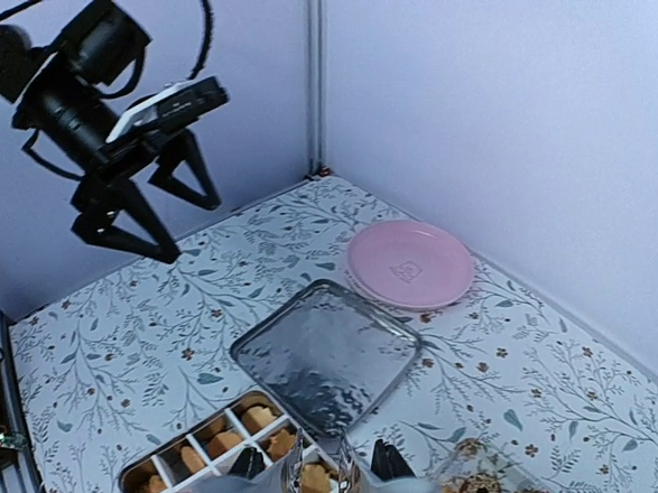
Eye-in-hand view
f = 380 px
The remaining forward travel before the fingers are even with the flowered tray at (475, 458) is 0.17 m.
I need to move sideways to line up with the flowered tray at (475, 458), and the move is 0.17 m to the right.
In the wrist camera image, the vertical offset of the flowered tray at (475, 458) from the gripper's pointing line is 0.25 m down.
